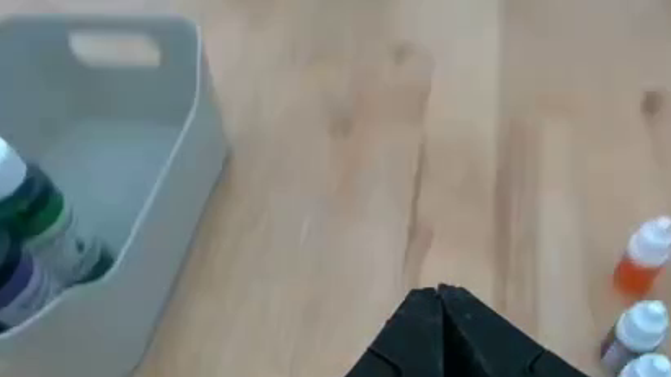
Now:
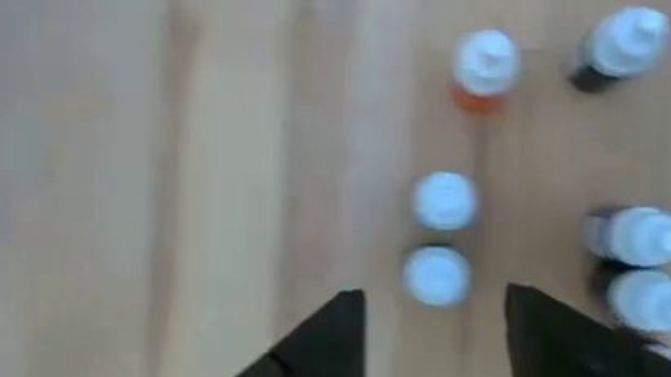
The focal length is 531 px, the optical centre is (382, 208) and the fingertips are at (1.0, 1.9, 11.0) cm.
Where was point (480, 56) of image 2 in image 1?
[654, 229]
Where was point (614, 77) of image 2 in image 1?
out of view
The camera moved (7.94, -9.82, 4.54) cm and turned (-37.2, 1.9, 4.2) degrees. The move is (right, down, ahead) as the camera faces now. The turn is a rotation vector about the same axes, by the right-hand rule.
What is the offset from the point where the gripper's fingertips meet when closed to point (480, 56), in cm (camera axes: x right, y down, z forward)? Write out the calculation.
Same point in image 1: (654, 229)
Lens distortion: small
With the camera's turn undone = (654, 229) rotated by (37.2, -1.9, -4.2) degrees = (678, -186)
Disparity in y = -186 - 56 = -242 px
Pixels from centre = -186 - 208 = -394 px
Depth = (focal length × move down - pixels from centre × move ahead) / disparity = (531 × (-9.82) - (-394) × 4.54) / (-242) = (-5214.42 - (-1788.76)) / (-242) = -3425.66 / (-242) = 14.2 cm
Right of the camera = (x - centre x) × depth / focal length = (480 - 382) × 14.2 / 531 = 2.6 cm
Down from the camera = (y - centre y) × depth / focal length = (56 - 208) × 14.2 / 531 = -4.1 cm
From the fingertips = (right, down, depth) - fingertips = (2.6, -4.1, 14.2) - (1.0, 1.9, 11.0) = (1.6, -6.0, 3.2) cm
Would closing now pinch that exact spot? no
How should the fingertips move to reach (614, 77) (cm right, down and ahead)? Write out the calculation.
Same point in image 1: out of view, so can't triangulate
Estimated depth ≈ 16.2 cm
Right of the camera = (x - centre x) × depth / focal length = (614 - 382) × 16.2 / 531 = 7.1 cm
Down from the camera = (y - centre y) × depth / focal length = (77 - 208) × 16.2 / 531 = -4.0 cm
From the fingertips = (right, down, depth) - fingertips = (7.1, -4.0, 16.2) - (1.0, 1.9, 11.0) = (6.1, -5.9, 5.2) cm
Would closing now pinch that exact spot? no
